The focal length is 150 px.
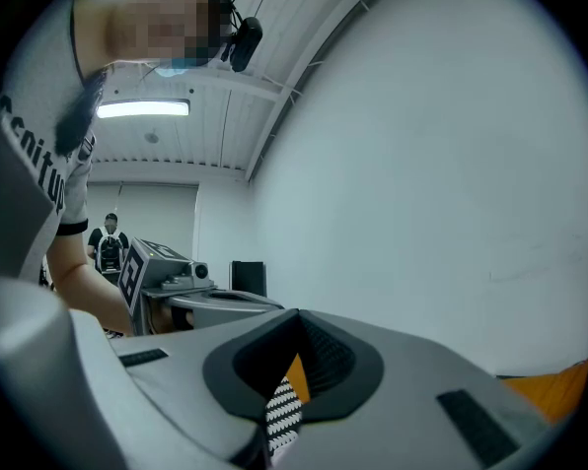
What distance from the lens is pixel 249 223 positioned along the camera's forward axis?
9.795 ft

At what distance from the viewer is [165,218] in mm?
2445

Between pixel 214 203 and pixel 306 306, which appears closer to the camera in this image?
pixel 306 306

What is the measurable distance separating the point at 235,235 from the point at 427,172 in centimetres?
293.1

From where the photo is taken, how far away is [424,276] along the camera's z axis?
0.396 m

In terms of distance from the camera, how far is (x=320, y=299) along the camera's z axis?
0.922 m

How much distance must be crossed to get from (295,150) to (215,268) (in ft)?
7.865

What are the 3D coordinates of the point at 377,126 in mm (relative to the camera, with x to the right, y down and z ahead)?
(403, -526, 561)

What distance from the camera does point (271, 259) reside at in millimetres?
1753

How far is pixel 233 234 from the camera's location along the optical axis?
2.814 metres

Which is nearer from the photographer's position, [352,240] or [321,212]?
[352,240]

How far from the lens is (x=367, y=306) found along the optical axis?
611mm

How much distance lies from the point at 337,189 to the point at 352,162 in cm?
18.1

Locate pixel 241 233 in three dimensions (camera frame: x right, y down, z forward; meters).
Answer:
(-1.050, -0.036, 2.876)

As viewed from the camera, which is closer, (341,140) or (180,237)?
(341,140)

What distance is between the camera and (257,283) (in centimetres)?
182.8

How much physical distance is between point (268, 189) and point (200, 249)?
1.733m

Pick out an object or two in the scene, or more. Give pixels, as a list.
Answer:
- person [109,243]
